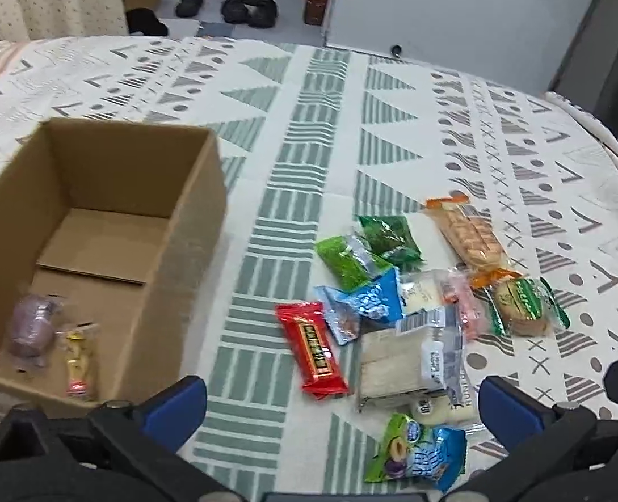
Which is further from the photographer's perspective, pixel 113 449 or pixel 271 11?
pixel 271 11

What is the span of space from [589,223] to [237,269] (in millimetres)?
385

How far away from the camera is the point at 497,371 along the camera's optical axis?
28.6 cm

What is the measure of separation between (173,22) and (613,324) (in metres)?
1.958

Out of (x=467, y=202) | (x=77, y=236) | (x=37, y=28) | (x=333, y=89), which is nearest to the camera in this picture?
(x=77, y=236)

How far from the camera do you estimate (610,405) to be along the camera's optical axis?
26.3 cm

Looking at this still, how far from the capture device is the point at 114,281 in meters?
0.293

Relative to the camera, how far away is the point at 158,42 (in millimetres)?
585

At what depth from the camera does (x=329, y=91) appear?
0.518m

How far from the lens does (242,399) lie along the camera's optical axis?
257 millimetres

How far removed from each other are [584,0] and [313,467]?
1.704 m

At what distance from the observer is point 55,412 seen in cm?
15.4

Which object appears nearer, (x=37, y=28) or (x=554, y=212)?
(x=554, y=212)

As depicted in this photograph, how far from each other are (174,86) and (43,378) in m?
0.403

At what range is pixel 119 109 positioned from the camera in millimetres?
467

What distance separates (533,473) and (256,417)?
0.214 meters

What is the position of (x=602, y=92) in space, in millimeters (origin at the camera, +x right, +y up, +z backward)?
(497, 286, -561)

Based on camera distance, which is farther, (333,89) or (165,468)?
(333,89)

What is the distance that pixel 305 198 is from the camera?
38.2cm

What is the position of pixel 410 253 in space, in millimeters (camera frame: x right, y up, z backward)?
(81, -1, -330)

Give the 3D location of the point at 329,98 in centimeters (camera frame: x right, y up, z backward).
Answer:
(2.3, 19.2, -50.6)

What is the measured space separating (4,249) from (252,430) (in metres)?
0.217

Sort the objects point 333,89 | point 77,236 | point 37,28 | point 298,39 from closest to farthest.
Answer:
point 77,236 < point 333,89 < point 37,28 < point 298,39
